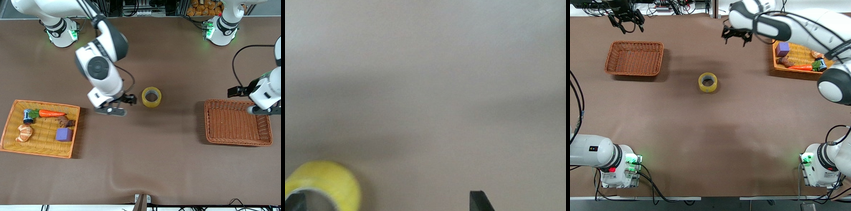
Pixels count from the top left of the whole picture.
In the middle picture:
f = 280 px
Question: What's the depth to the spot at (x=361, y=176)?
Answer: 37.8 cm

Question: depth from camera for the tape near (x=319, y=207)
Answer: 37.4 cm

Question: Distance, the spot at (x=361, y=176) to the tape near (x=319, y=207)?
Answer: 7.1 cm

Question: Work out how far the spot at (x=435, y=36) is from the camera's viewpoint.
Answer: 34.2 cm

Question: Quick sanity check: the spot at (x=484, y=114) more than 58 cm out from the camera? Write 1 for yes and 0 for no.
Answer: 0

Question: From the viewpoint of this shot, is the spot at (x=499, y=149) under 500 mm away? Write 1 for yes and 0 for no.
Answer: 1

